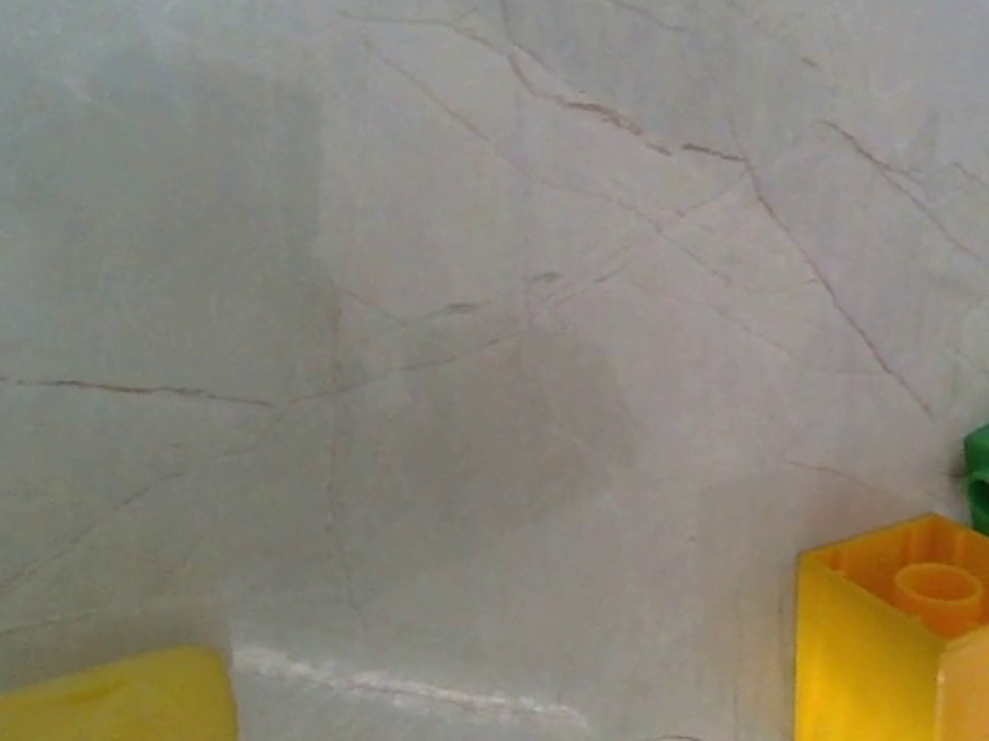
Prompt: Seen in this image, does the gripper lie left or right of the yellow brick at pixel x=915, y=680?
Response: left

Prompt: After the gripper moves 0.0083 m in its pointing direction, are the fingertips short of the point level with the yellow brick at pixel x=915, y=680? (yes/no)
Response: yes

